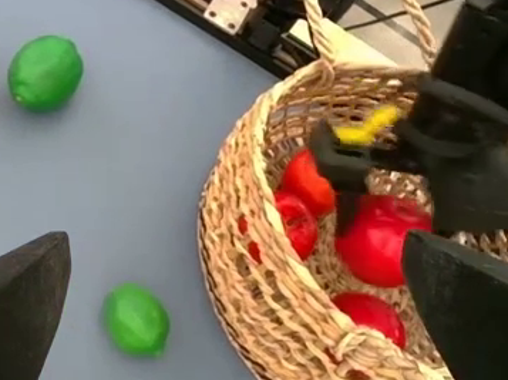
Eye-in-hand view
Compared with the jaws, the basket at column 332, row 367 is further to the right in the image.
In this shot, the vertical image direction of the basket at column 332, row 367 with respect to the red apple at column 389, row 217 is down.
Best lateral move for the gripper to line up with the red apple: right.
